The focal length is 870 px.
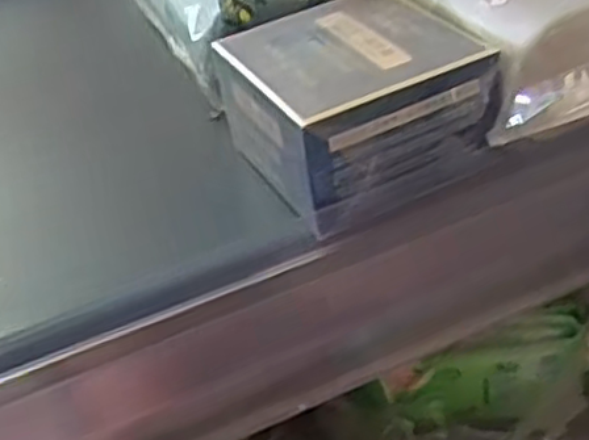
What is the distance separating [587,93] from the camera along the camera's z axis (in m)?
0.254

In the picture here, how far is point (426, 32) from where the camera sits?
28.2cm

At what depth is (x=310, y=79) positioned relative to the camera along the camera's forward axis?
0.872 feet

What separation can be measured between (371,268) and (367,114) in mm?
54

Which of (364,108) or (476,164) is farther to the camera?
(476,164)

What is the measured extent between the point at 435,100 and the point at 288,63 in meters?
0.048

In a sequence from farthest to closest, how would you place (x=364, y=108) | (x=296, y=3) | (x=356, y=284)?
(x=296, y=3)
(x=356, y=284)
(x=364, y=108)

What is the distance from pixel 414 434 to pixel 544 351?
9.0cm

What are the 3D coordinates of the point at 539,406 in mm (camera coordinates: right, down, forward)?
(141, 107, 498)

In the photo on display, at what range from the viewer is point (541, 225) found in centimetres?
29.8

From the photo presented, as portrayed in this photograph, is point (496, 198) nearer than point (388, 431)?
Yes

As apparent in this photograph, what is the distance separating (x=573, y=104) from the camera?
25.7 centimetres

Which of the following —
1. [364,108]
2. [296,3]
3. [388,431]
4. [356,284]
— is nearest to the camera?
[364,108]

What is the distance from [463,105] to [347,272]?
0.065 meters

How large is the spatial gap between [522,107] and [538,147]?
0.027 metres

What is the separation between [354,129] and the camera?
25.5 cm

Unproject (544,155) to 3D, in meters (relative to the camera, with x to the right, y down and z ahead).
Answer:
(0.085, -0.022, 0.291)

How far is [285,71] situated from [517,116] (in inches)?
2.89

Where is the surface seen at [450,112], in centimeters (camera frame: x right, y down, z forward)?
(4.9, -3.4, 27.0)

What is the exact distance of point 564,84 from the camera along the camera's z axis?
0.857 ft

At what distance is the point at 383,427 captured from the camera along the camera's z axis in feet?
1.630

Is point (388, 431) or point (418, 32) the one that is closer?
point (418, 32)

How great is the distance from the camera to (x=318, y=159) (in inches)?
10.06
